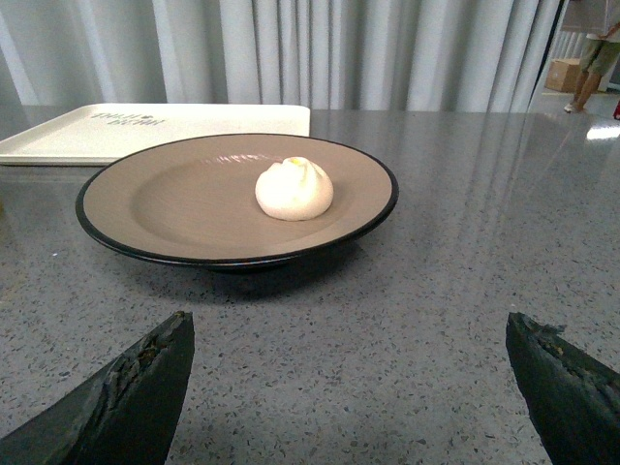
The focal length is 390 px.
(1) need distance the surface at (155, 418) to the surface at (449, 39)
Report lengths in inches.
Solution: Just about 28.5 inches.
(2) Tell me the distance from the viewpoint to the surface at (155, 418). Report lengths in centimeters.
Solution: 8.1 centimeters.
